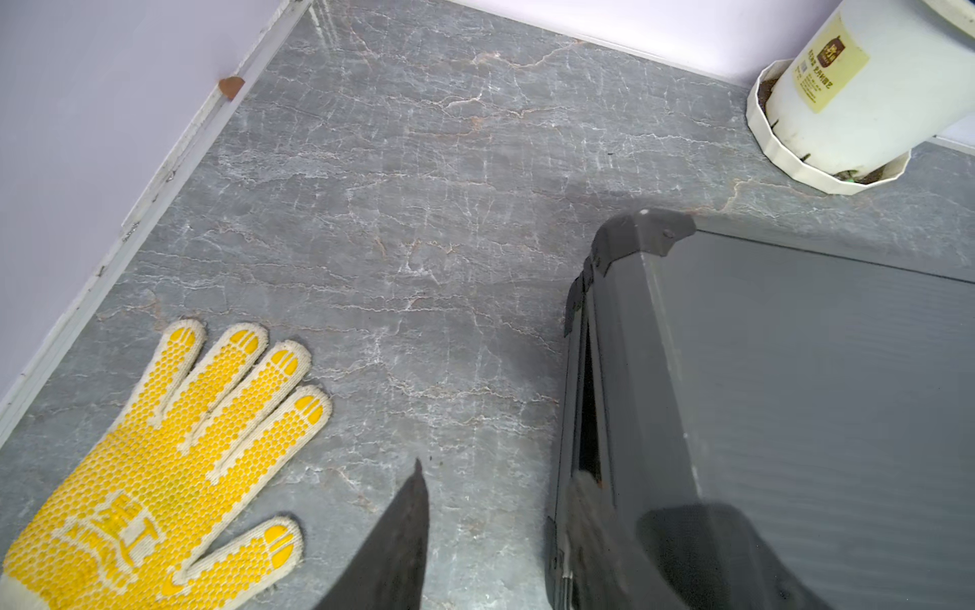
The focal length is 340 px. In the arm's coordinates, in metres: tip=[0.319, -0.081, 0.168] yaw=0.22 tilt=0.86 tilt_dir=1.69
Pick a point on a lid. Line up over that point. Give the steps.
Lid: pixel (790, 395)
Where the gripper would land: (464, 468)
Error right in the picture ≈ 0.134 m
Error up in the picture ≈ 0.031 m
Picture right, in the arm's axes = (cos(yaw), sin(yaw)) = (cos(0.22), sin(0.22)) = (0.976, 0.218)
Picture up, in the arm's axes = (-sin(yaw), cos(yaw)) = (-0.218, 0.976)
Move = error right × picture right + error up × picture up = 0.134 × (0.976, 0.218) + 0.031 × (-0.218, 0.976) = (0.124, 0.059) m
Goal = tip + move = (0.319, -0.081) + (0.124, 0.059) = (0.443, -0.022) m
Distance to move = √(0.124² + 0.059²) = 0.137 m
Already lined up (within 0.02 m)? 0.137 ≥ 0.02, so no
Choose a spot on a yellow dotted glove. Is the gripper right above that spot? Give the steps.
Yellow dotted glove: pixel (158, 463)
Where the gripper would land: (464, 468)
Error right in the picture ≈ -0.196 m
Error up in the picture ≈ 0.004 m
Picture right, in the arm's axes = (cos(yaw), sin(yaw)) = (cos(0.22), sin(0.22)) = (0.976, 0.218)
Picture up, in the arm's axes = (-sin(yaw), cos(yaw)) = (-0.218, 0.976)
Move = error right × picture right + error up × picture up = -0.196 × (0.976, 0.218) + 0.004 × (-0.218, 0.976) = (-0.192, -0.039) m
Goal = tip + move = (0.319, -0.081) + (-0.192, -0.039) = (0.127, -0.120) m
Distance to move = √((-0.192)² + (-0.039)²) = 0.196 m
Lined up (within 0.02 m)? 0.196 ≥ 0.02, so no
